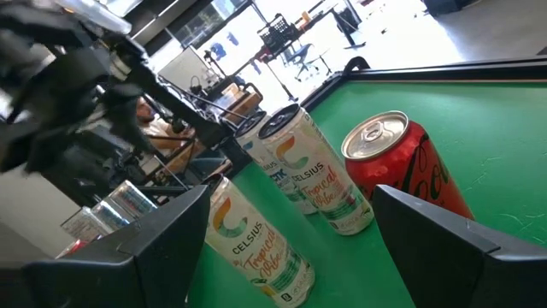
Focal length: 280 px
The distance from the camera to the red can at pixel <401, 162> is 0.189 meters.
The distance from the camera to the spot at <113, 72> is 0.523 meters.
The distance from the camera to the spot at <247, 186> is 0.659 meters.
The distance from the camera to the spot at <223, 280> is 0.426 meters.
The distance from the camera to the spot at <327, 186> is 0.296 meters.
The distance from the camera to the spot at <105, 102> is 0.368 meters.
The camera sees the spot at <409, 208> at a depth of 0.083 meters.
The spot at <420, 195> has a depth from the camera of 0.193 meters.
